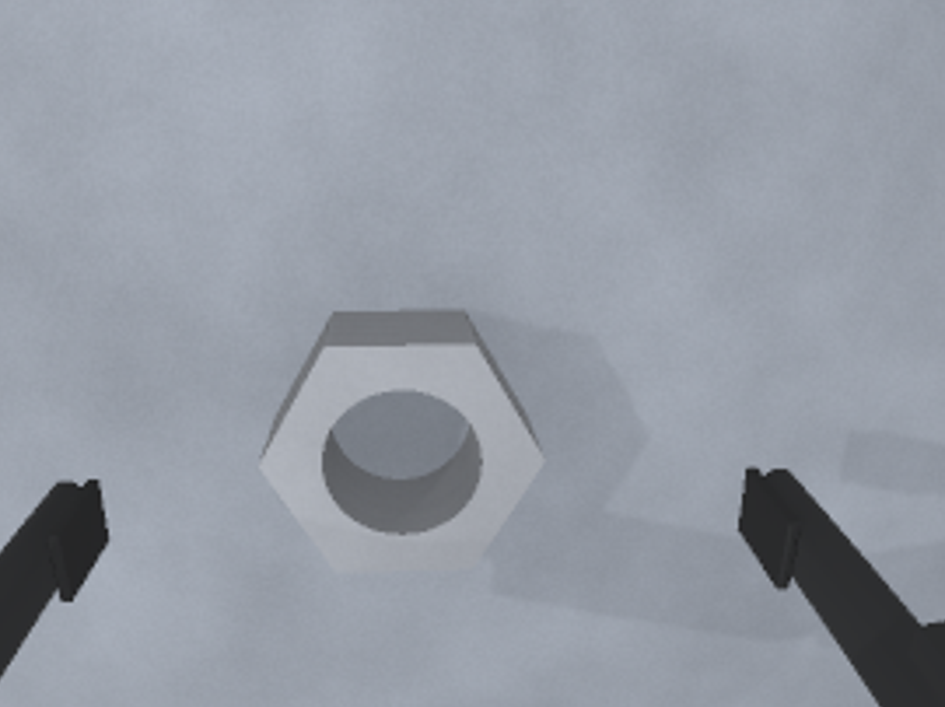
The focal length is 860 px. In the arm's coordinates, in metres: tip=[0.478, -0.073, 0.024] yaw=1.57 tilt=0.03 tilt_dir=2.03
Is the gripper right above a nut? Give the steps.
Nut: pixel (418, 505)
Spot straight below the gripper: (417, 437)
Offset right in the image ≈ 0.000 m
Offset up in the image ≈ -0.007 m
Image right, in the arm's axes = (cos(yaw), sin(yaw)) = (cos(1.57), sin(1.57)) = (0.001, 1.000)
Image up, in the arm's axes = (-sin(yaw), cos(yaw)) = (-1.000, 0.001)
Move = offset right · image right + offset up · image up = 0.000 · (0.001, 1.000) + (-0.007) · (-1.000, 0.001) = (0.007, 0.000) m
Target = tip + move = (0.478, -0.073) + (0.007, 0.000) = (0.485, -0.073) m
Distance to move = √(0.007² + 0.000²) = 0.007 m
Lined up (within 0.02 m)? 0.007 < 0.02, so yes
